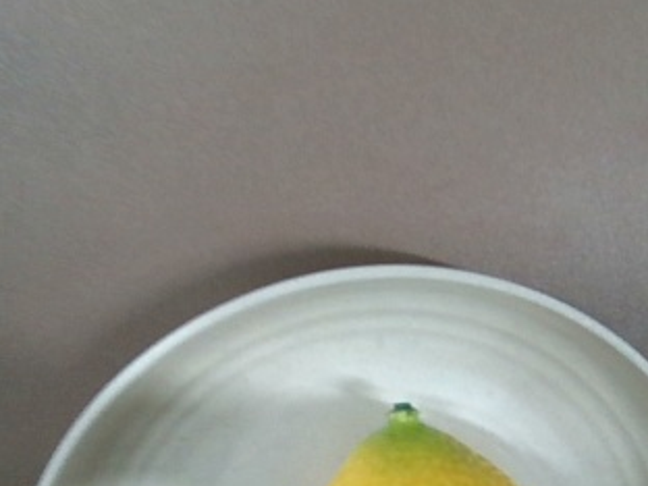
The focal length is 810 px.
Query: Please tell me the depth of the surface at (77, 44) as seen from the camera. Roughly is fine. Say it as you would aloud.
Result: Twenty-one centimetres.
Query: Give me the depth of the surface at (387, 106). Roughly is fine. Say it as you would aloud.
Result: Twenty-two centimetres.
Query: Quick check: how far is the surface at (422, 395) from the surface at (387, 106)? Roughly is fine. Say it as you would aloud.
Result: Eight centimetres.
Query: Depth reading at the surface at (634, 5)? Roughly is fine. Say it as you would aloud.
Result: Twenty-two centimetres.
